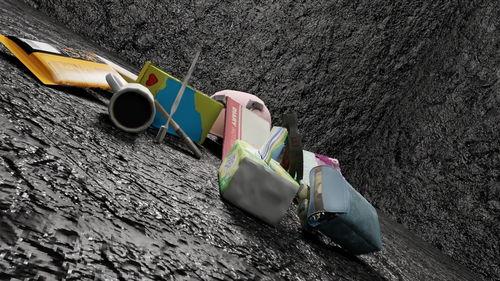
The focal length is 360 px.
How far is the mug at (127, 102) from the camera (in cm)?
62.3
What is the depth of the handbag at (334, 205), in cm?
67.9
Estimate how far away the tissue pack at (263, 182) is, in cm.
62.8
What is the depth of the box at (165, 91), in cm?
81.7
